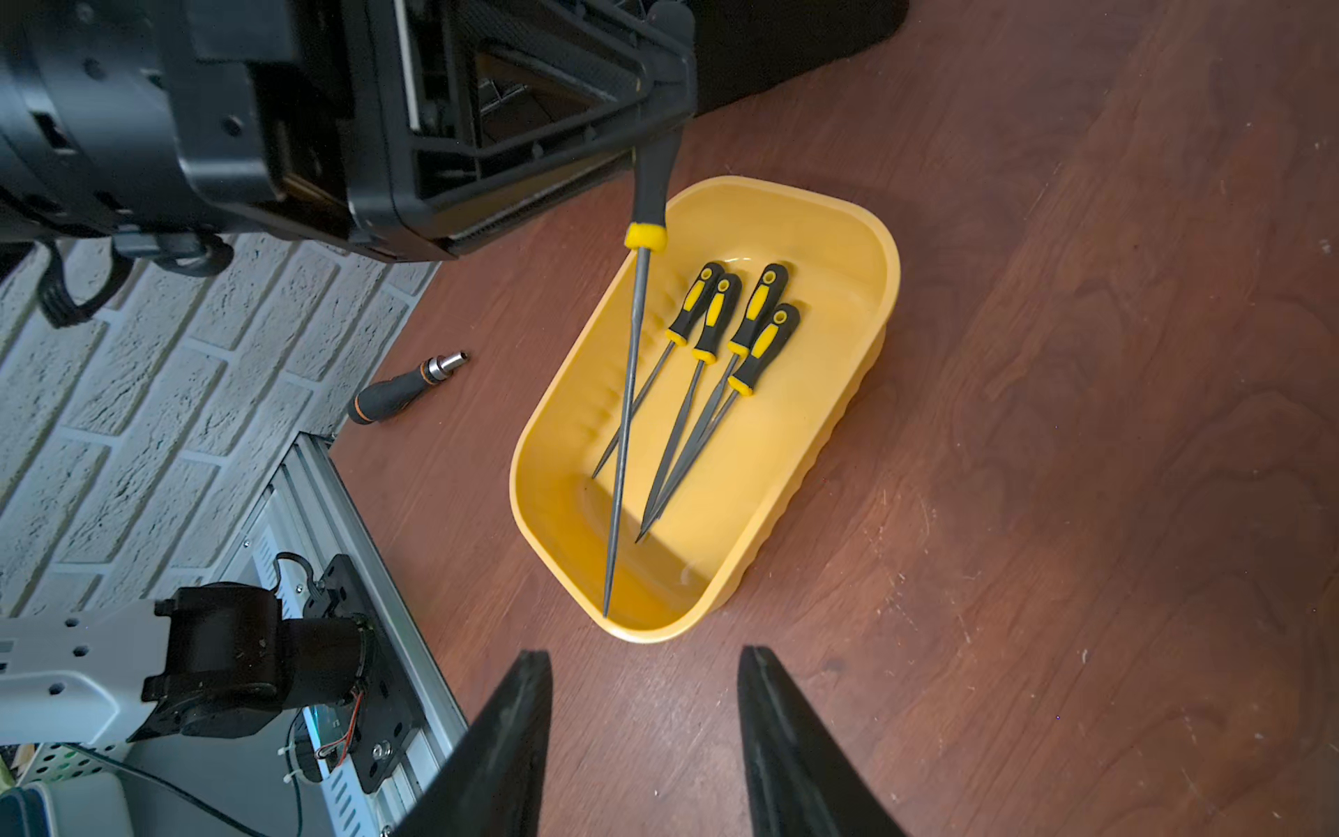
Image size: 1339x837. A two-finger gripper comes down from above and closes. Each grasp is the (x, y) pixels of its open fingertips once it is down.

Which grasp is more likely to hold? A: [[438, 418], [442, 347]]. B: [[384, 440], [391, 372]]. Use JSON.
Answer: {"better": "B", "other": "off_balance"}

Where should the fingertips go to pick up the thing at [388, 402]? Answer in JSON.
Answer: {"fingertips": [[389, 434], [404, 370]]}

